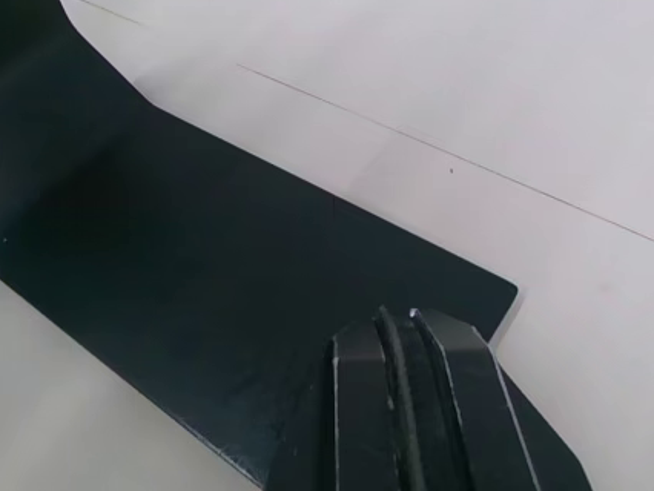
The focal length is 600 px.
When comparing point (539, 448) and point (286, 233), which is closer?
point (539, 448)

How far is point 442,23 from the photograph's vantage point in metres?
0.162

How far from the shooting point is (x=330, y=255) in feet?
0.390

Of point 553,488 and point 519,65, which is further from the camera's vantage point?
point 519,65

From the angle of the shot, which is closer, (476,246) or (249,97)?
(476,246)

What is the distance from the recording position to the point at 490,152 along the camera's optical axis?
5.34 inches

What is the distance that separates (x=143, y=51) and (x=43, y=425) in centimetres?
10.2

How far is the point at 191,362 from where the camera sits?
10.5cm

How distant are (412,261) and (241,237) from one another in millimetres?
35

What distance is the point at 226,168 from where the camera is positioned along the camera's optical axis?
0.135 metres

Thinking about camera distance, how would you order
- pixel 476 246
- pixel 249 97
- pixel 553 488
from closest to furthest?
pixel 553 488
pixel 476 246
pixel 249 97

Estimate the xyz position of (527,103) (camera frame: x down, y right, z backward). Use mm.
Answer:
(-34, 48, -144)

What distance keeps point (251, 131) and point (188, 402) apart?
6.8 centimetres

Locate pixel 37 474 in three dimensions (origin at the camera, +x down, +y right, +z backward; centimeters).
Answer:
(3.8, -4.9, -9.9)

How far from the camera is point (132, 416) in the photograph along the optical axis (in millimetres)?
102

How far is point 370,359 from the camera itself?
73 mm

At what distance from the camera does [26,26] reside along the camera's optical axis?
12.4cm

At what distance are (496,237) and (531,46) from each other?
0.203 feet

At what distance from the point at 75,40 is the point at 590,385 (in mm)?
128

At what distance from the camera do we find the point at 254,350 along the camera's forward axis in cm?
10.6

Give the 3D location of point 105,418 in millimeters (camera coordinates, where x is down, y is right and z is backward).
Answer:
(30, -38, -102)

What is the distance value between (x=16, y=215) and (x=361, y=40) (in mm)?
95

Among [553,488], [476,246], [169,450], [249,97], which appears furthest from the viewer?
[249,97]
